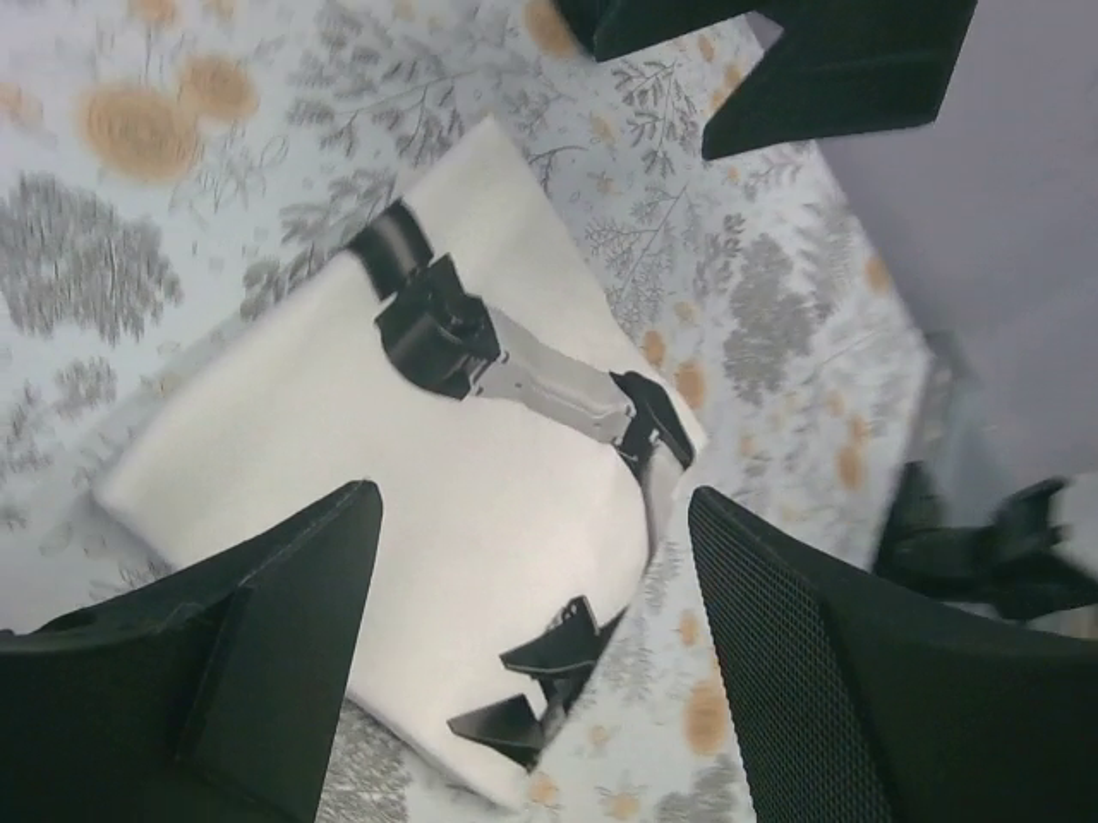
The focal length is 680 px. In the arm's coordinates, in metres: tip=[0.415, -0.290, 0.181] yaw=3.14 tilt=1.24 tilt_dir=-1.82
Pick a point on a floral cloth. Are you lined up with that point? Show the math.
Floral cloth: pixel (199, 146)
Going straight down, the gripper lands at: (311, 549)
Gap right in the image ~ -0.066 m
Gap up in the image ~ 0.158 m
Image right, in the arm's axes = (cos(yaw), sin(yaw)) = (cos(3.14), sin(3.14)) = (-1.000, 0.002)
Image up, in the arm's axes = (-sin(yaw), cos(yaw)) = (-0.002, -1.000)
Move = gap right * image right + gap up * image up = -0.066 * (-1.000, 0.002) + 0.158 * (-0.002, -1.000) = (0.066, -0.158) m
Target = tip + move = (0.415, -0.290) + (0.066, -0.158) = (0.481, -0.448) m
Length of the move = sqrt(0.066**2 + (-0.158)**2) = 0.171 m
Lined up (within 0.02 m)? 0.171 >= 0.02, so no
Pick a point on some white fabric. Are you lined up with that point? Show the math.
White fabric: pixel (512, 515)
Going straight down, the gripper lands at: (311, 549)
Gap right in the image ~ 0.080 m
Gap up in the image ~ 0.018 m
Image right, in the arm's axes = (cos(yaw), sin(yaw)) = (cos(3.14), sin(3.14)) = (-1.000, 0.002)
Image up, in the arm's axes = (-sin(yaw), cos(yaw)) = (-0.002, -1.000)
Move = gap right * image right + gap up * image up = 0.080 * (-1.000, 0.002) + 0.018 * (-0.002, -1.000) = (-0.080, -0.018) m
Target = tip + move = (0.415, -0.290) + (-0.080, -0.018) = (0.335, -0.308) m
Length of the move = sqrt((-0.080)**2 + (-0.018)**2) = 0.082 m
Lined up (within 0.02 m)? 0.082 >= 0.02, so no
